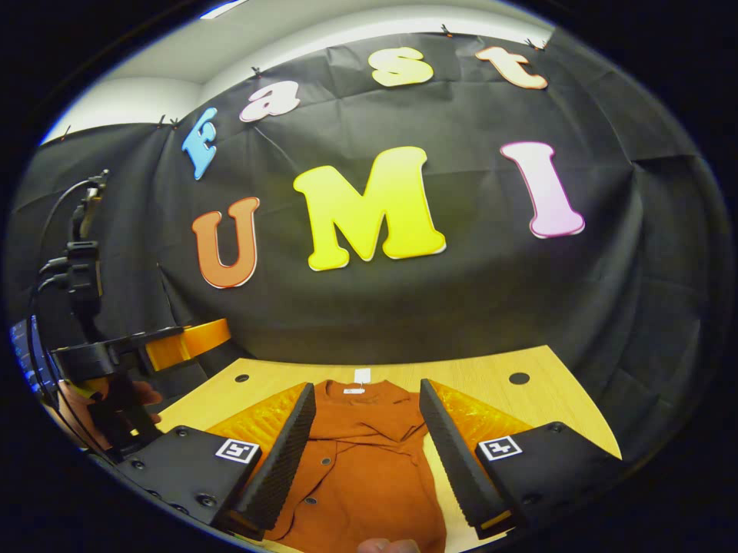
Q1. From where this photo was taken, how far away is pixel [235, 336]?
A1. Approximately 78.5 cm.

Q2. How far is pixel [360, 293] from me, looking through this camera?
A2. Approximately 65.4 cm.

Q3. Camera distance of pixel [327, 125]?
A3. Approximately 61.1 cm.

Q4. For this image, is pixel [235, 277] less than 39 cm away from the camera?
A4. Nope.

Q5. How much distance separates the camera from pixel [396, 151]?
A5. Approximately 57.9 cm.

Q6. From the camera, how far is pixel [424, 279]?
A6. Approximately 60.8 cm.

Q7. Pixel [395, 180] is how far from the camera?
A7. Approximately 58.8 cm.

Q8. Not the pixel distance, the real one: how far is pixel [360, 293] from pixel [396, 151]?
A8. Approximately 44.8 cm.

